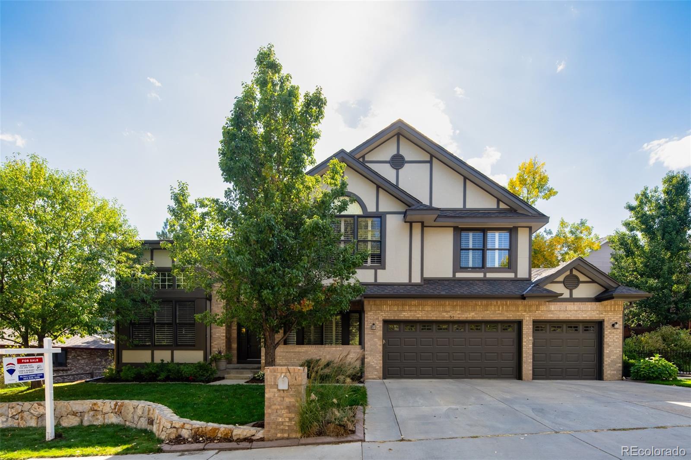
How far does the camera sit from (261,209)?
746cm

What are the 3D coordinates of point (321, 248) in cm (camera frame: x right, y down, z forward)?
(-53, 42, 763)

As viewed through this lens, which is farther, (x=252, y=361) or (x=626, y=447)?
(x=252, y=361)

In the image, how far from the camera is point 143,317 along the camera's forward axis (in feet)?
43.3

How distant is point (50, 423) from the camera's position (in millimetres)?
7484

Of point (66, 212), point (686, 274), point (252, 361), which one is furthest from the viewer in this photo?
point (686, 274)

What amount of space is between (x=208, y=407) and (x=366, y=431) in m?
4.20

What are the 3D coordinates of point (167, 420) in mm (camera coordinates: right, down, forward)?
(-3690, 3950, 7098)

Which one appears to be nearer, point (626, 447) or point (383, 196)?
point (626, 447)

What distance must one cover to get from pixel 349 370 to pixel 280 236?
345cm

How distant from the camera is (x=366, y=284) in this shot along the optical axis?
488 inches

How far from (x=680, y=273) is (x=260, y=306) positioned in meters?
22.5

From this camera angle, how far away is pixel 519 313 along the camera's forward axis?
12125 millimetres

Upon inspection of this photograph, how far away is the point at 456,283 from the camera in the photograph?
1259 centimetres

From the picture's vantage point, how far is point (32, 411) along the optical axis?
8688 millimetres

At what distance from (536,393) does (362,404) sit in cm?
522

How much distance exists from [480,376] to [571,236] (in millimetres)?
12682

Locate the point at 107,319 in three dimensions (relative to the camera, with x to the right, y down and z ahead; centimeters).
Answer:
(-862, 327, 1243)

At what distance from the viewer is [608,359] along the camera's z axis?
1203 centimetres

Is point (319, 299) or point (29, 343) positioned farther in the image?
point (29, 343)

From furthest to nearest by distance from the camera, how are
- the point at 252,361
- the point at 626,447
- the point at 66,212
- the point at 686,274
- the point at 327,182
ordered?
1. the point at 686,274
2. the point at 252,361
3. the point at 66,212
4. the point at 327,182
5. the point at 626,447

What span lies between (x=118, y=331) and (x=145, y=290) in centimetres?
202

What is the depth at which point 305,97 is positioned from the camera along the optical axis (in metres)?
8.09
